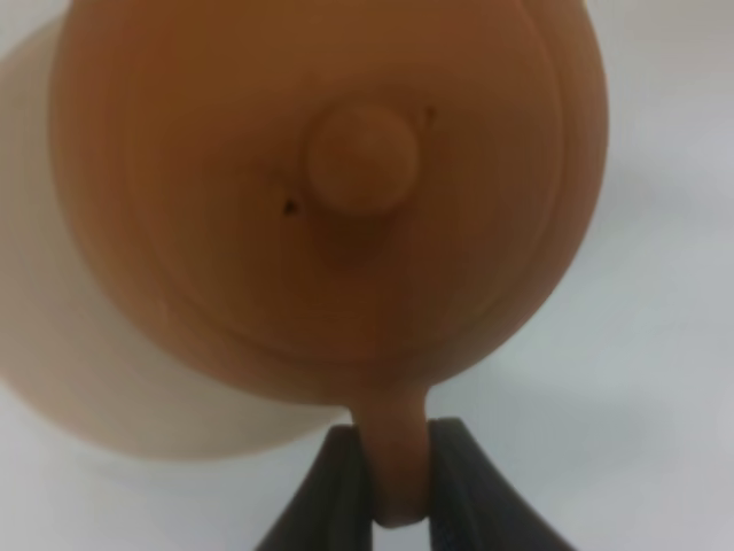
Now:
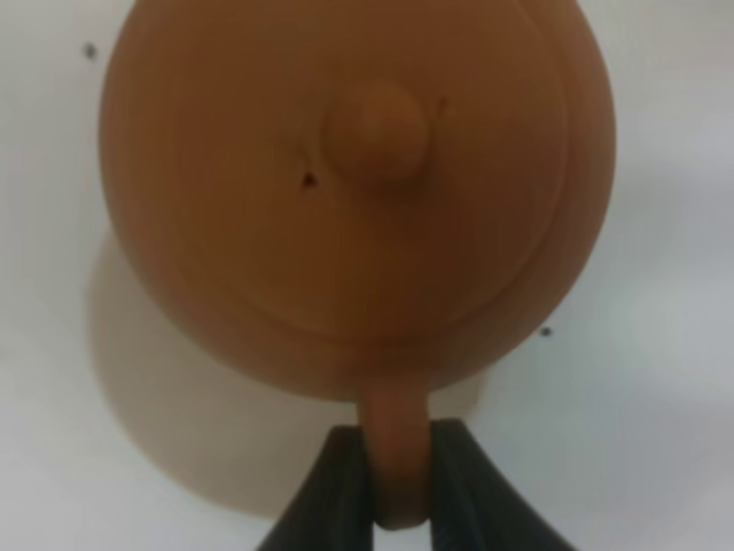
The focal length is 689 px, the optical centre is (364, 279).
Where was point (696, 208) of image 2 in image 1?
[645, 258]
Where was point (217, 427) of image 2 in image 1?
[80, 319]
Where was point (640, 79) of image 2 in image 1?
[652, 111]
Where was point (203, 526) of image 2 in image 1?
[19, 428]
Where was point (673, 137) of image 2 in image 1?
[656, 181]
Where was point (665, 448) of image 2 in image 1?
[527, 478]
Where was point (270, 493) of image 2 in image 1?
[115, 412]
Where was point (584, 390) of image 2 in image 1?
[478, 400]
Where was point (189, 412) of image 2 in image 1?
[52, 291]
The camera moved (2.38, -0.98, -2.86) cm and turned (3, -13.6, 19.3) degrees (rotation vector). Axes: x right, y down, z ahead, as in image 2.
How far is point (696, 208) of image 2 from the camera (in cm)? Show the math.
Same point in image 1: (645, 258)
Lens distortion: small
Corrected for the turn = (645, 258) rotated by (-3, 13.6, -19.3) degrees = (835, 159)
Disparity in x = 835 - 696 = 139 px
Pixels from centre = 835 - 364 = 471 px
Depth = (focal length * move right - pixels from centre * move ahead) / disparity = (689 * 2.38 - 471 * (-2.86)) / 139 = (1639.82 - (-1347.06)) / 139 = 2986.88 / 139 = 21.5 cm
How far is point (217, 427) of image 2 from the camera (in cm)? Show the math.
Same point in image 1: (80, 319)
Lens distortion: small
Corrected for the turn = (80, 319) rotated by (-3, 13.6, -19.3) degrees = (286, 412)
Disparity in x = 286 - 217 = 69 px
Pixels from centre = 286 - 364 = -78 px
Depth = (focal length * move right - pixels from centre * move ahead) / disparity = (689 * 2.38 - (-78) * (-2.86)) / 69 = (1639.82 - 223.08) / 69 = 1416.74 / 69 = 20.5 cm
